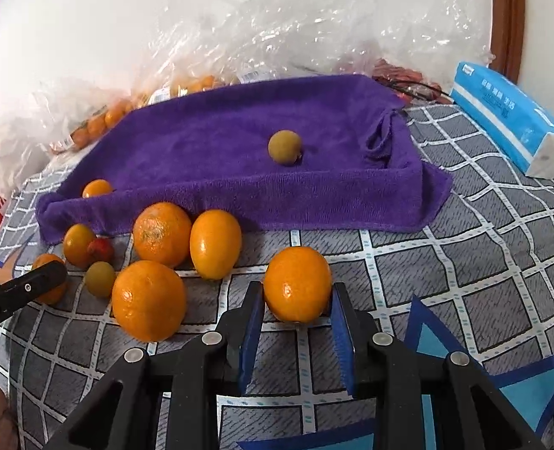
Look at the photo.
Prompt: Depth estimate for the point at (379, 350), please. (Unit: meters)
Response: 0.066 metres.

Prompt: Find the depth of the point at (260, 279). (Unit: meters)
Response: 0.144 metres.

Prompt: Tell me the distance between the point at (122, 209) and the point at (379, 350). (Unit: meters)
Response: 0.184 metres.

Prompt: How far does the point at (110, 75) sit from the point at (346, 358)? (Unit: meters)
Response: 0.613 metres.

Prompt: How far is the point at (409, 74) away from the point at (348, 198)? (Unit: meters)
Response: 0.277 metres.

